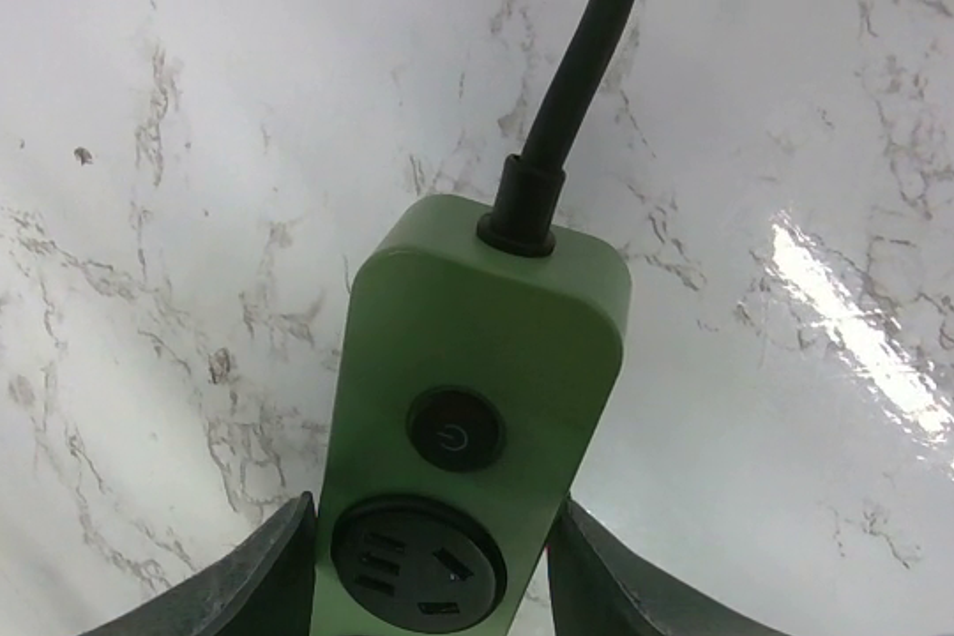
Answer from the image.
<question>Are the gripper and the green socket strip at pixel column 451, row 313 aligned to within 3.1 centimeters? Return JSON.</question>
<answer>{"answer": false}</answer>
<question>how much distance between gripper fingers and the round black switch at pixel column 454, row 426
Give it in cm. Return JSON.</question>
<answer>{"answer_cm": 3.8}</answer>
